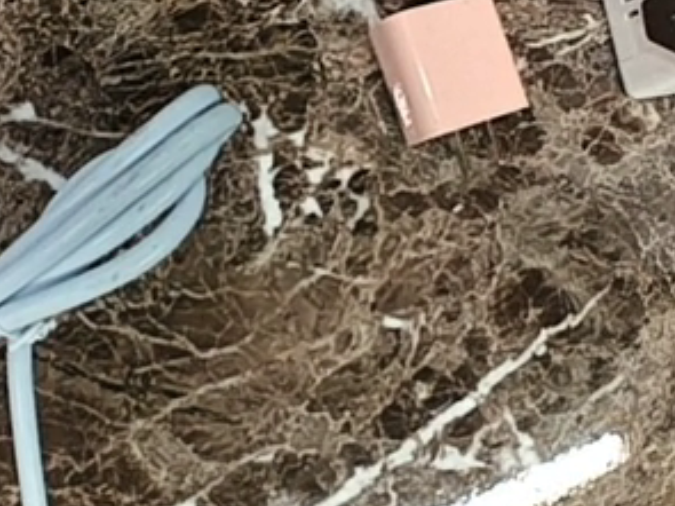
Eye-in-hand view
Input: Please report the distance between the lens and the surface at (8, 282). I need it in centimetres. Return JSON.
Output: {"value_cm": 19.3}
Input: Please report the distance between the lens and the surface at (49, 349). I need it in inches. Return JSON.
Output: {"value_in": 9.3}
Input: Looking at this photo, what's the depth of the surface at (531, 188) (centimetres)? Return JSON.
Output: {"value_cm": 28.3}
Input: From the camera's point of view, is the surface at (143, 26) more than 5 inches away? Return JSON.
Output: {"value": true}
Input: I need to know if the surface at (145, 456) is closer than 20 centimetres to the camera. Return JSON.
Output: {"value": false}
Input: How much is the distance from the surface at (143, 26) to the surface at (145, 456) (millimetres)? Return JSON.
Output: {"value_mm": 141}
